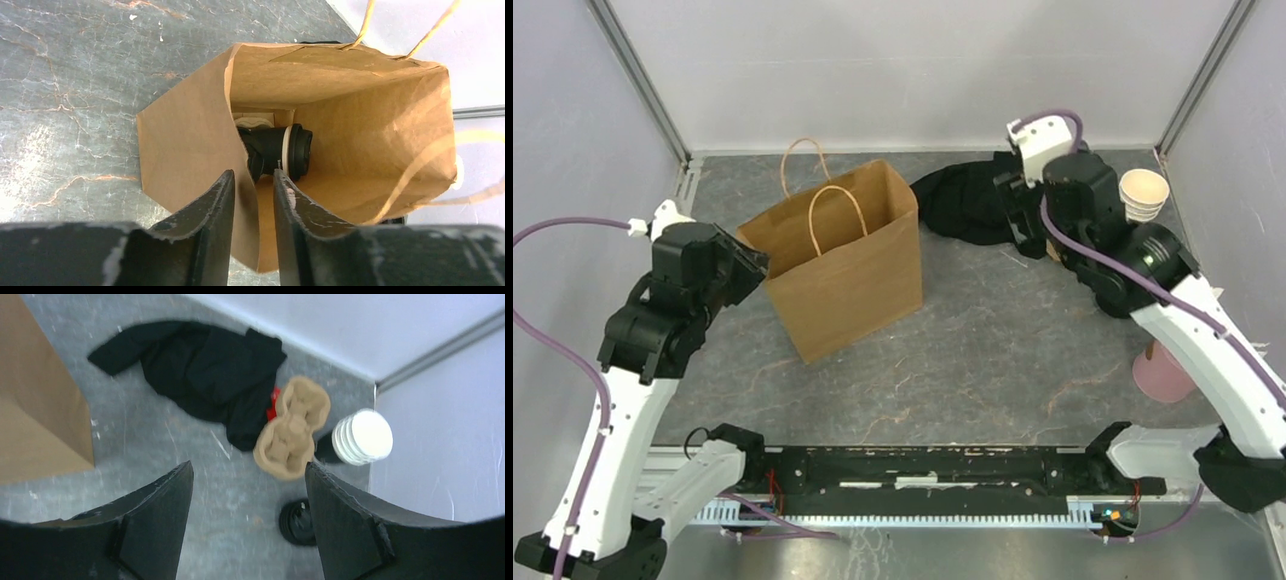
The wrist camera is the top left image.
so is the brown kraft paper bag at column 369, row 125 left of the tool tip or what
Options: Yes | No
No
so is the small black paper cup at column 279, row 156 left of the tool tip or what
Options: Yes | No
No
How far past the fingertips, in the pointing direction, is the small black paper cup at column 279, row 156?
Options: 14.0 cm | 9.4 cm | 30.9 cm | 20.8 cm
14.0 cm
